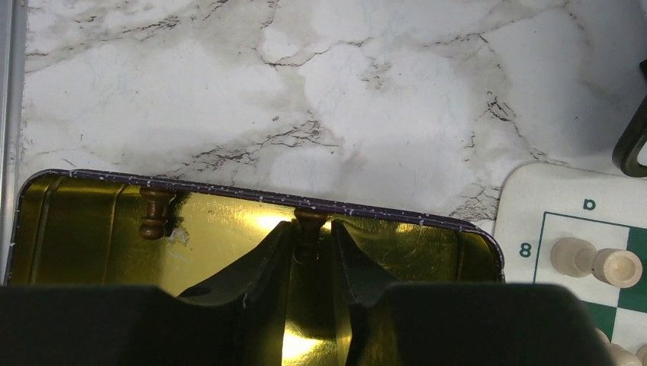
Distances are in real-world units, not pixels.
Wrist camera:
The segment joining the spot at pixel (262, 148) and the spot at pixel (291, 313) has a length of 3.2 inches.
As the crow flies, the spot at pixel (374, 103) to the spot at pixel (241, 49) is 2.9 inches.
The camera sees the spot at pixel (262, 148) at a depth of 6.5 inches.
The additional distance from the camera to the spot at pixel (241, 49), beyond the spot at pixel (355, 260), is 2.8 inches.
The z-distance from the camera to the spot at pixel (480, 118) is 6.2 inches.
The spot at pixel (387, 245) is at a depth of 6.0 inches.
